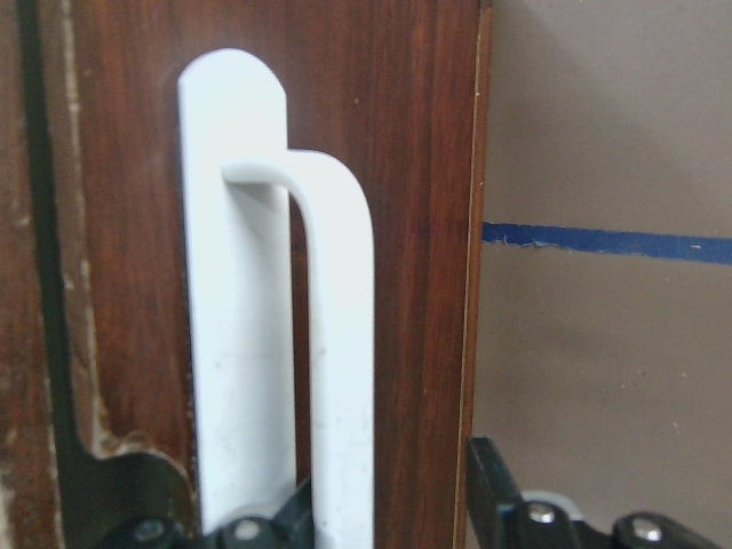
Question: Tell me the distance from the viewpoint to pixel column 370, row 209.
(1) 40.4 cm
(2) 18.6 cm
Answer: 2

Question: camera distance: pixel column 138, row 124 less than pixel column 263, row 291?
(1) No
(2) Yes
Answer: 2

Question: How far is pixel column 410, row 319 from me, looking through this camera?
(1) 21.4 cm
(2) 31.3 cm
Answer: 1

Question: How far back from the lens is pixel column 486, row 251?
(1) 12.0 cm
(2) 25.9 cm
Answer: 2

Question: Would pixel column 483, row 432 be more than 56 cm from the camera in this shot?
(1) No
(2) Yes
Answer: 1

Question: What is the distance between the camera and pixel column 364, row 137?
(1) 8.6 cm
(2) 4.1 cm
(3) 17.9 cm
(4) 2.0 cm
Answer: 3

